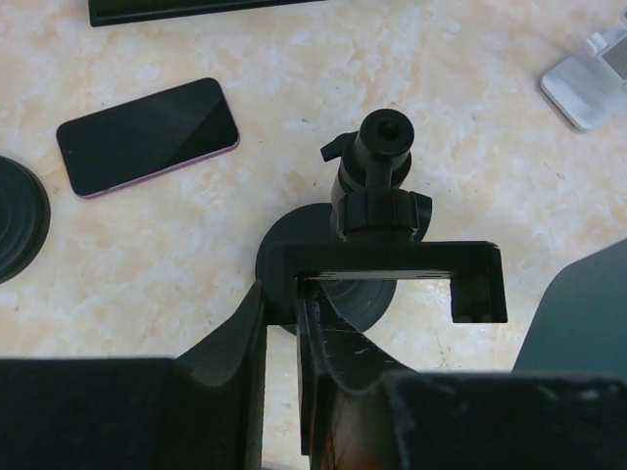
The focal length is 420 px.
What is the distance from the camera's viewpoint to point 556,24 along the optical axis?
16.87 inches

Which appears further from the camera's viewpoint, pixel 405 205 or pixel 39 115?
pixel 39 115

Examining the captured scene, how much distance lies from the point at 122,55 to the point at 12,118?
112mm

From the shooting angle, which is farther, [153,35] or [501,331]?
[153,35]

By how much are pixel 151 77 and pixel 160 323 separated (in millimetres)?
220

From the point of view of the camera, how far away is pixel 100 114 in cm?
35.4

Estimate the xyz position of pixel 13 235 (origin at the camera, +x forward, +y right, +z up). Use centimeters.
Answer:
(31.9, -23.8, 0.0)

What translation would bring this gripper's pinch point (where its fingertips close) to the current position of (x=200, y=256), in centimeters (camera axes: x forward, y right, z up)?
(19.8, -8.5, 0.2)

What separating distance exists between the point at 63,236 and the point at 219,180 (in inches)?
5.44

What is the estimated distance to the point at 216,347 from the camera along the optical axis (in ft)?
0.283

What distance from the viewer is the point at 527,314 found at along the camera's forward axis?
364 mm

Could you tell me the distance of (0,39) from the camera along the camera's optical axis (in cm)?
36.8

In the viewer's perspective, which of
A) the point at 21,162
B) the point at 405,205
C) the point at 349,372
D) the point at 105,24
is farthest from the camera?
the point at 105,24

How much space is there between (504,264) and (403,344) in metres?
0.113

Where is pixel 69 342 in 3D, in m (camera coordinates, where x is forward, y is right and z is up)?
(0.322, -0.194, -0.085)

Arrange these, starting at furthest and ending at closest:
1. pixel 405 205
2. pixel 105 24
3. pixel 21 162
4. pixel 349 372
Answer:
pixel 105 24 → pixel 21 162 → pixel 405 205 → pixel 349 372

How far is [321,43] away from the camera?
39.9 centimetres

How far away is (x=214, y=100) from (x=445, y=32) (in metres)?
0.232

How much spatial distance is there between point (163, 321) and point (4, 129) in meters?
0.221

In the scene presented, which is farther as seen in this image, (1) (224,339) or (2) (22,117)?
(2) (22,117)

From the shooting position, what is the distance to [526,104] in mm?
406

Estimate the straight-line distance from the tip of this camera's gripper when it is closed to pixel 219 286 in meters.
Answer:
0.207

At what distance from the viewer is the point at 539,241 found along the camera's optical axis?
0.379 m

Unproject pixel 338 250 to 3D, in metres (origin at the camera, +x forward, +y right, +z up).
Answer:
(0.131, 0.007, -0.005)

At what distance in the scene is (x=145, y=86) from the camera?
373 mm

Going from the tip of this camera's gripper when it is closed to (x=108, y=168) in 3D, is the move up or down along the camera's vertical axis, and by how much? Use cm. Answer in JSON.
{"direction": "up", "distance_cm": 7.5}

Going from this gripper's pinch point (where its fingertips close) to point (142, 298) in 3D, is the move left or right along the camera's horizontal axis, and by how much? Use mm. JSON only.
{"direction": "left", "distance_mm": 130}
